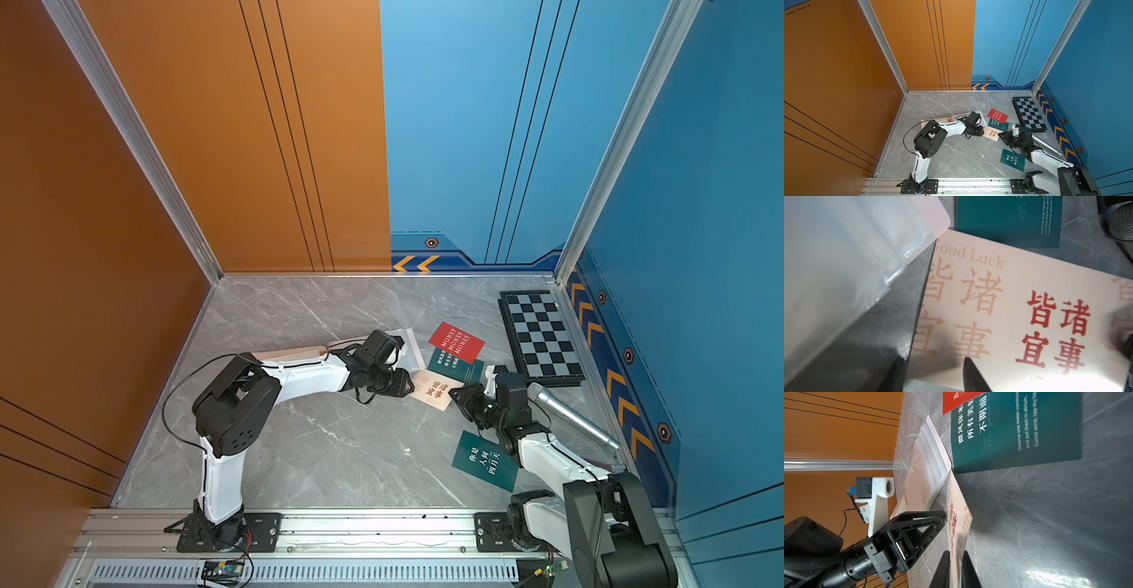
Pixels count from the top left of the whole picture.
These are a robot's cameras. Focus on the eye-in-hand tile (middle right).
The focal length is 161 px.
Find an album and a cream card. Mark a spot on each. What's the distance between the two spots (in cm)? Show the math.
Album: pixel (926, 196), depth ≈ 10.2 cm
Cream card: pixel (1020, 296), depth ≈ 10.9 cm
Offset in the image plane ≈ 8.8 cm
Depth offset = 10.9 − 10.2 = 0.7 cm
Distance = √(offset in the image plane² + depth offset²) = √(8.8² + 0.7²) = 8.8 cm
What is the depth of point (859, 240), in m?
0.085
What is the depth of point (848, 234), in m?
0.082
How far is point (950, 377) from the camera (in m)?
0.104
